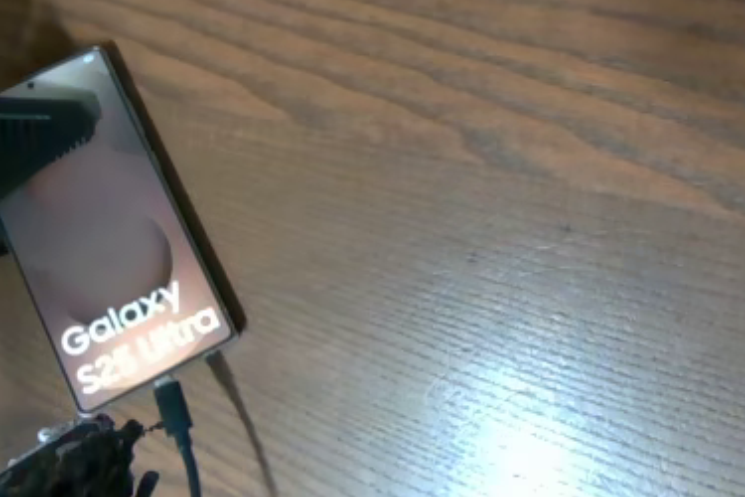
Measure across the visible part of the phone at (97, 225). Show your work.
True size ~ 8.3 cm
Opposite edges: (19, 263), (171, 191)
Size in the image = sqrt((171 - 19)**2 + (263 - 191)**2) = 168 px
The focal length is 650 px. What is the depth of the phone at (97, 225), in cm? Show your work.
Depth = focal length * true size / size in the image = 650 * 8.3 / 168 = 32.1 cm
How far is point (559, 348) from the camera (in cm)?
24.3
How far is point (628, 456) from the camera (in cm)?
23.4
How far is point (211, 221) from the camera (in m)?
0.306
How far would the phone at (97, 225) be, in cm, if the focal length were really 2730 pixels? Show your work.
Depth = focal length * true size / size in the image = 2730 * 8.3 / 168 = 134.9 cm
